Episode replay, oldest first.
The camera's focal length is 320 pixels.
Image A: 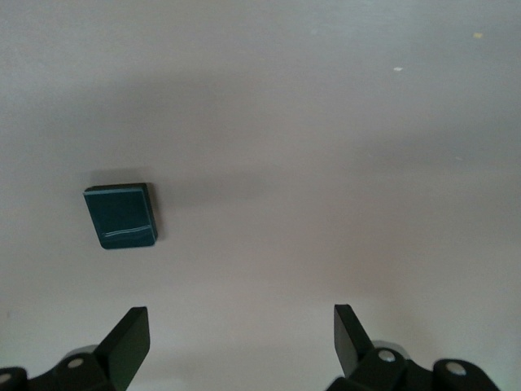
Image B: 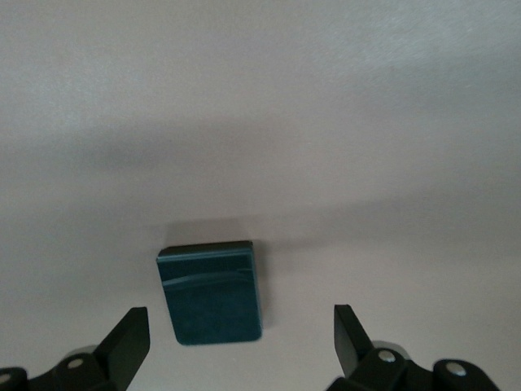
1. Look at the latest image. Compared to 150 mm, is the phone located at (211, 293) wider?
No.
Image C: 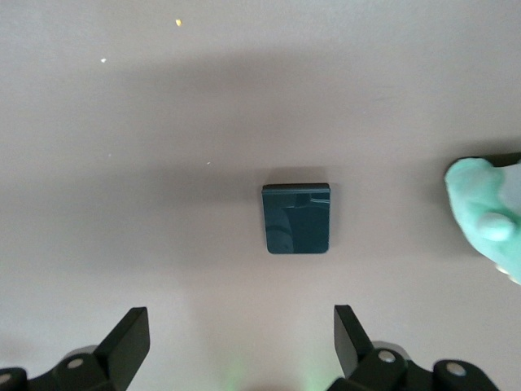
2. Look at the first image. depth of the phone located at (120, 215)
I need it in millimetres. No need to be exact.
378
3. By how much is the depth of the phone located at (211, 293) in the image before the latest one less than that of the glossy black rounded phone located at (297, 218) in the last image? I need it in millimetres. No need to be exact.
106
